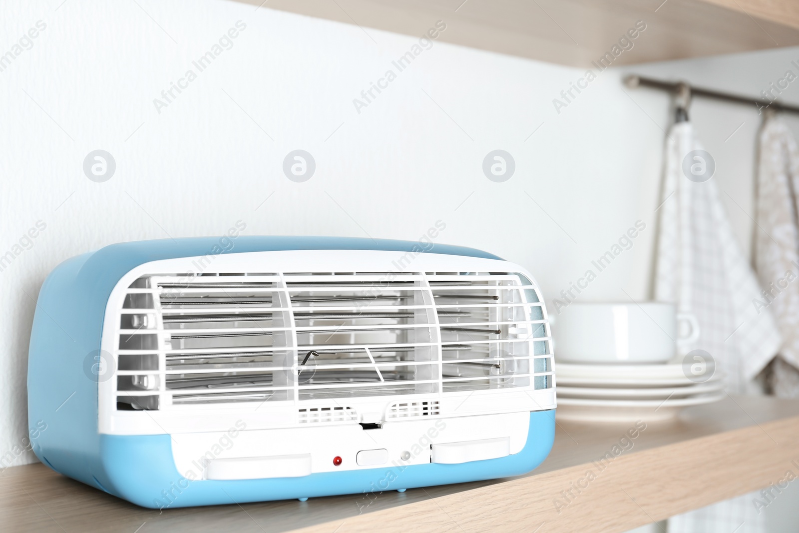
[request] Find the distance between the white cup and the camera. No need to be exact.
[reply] approximately 104 cm
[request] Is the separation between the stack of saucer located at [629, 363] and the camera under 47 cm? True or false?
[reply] false
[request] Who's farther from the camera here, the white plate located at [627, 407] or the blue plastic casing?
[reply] the white plate
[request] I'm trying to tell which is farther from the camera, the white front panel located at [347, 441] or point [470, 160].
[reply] point [470, 160]
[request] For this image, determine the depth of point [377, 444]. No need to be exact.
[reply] approximately 73 cm
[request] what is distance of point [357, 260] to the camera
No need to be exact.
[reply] approximately 74 cm
